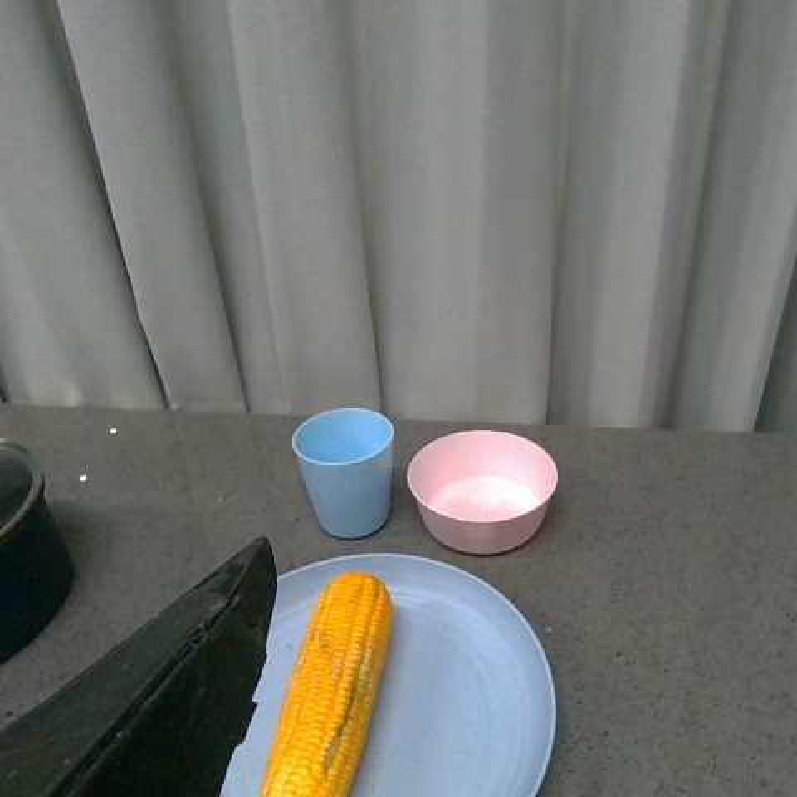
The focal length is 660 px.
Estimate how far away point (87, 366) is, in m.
0.685
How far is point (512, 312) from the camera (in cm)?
62.3
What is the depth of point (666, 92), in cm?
51.8
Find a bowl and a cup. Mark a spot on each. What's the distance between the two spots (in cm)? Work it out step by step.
Bowl: at (484, 482), depth ~ 58.5 cm
Cup: at (342, 447), depth ~ 55.3 cm
Offset across the image ~ 12.2 cm
Depth offset = 58.5 - 55.3 = 3.2 cm
Distance = sqrt(offset across the image**2 + depth offset**2) = sqrt(12.2**2 + 3.2**2) = 12.6 cm
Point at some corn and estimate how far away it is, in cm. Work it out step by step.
Pixel: (324, 718)
Edge pixels: (291, 678), (374, 701)
Size in the image = sqrt((374 - 291)**2 + (701 - 678)**2) = 86 px
Physical size ~ 4.8 cm
Distance from the camera = focal length * physical size / size in the image = 660 * 4.8 / 86 = 36.8 cm
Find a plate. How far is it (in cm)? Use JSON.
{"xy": [465, 709], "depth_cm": 39.3}
